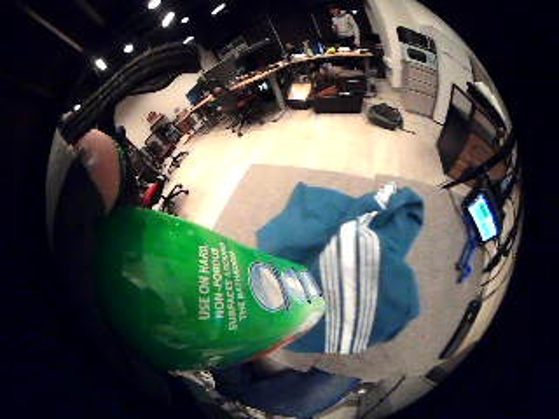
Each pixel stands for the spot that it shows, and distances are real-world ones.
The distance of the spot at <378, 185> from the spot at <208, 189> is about 5.4 ft.
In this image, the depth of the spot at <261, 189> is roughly 1.2 ft.
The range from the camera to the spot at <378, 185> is 0.8 ft.
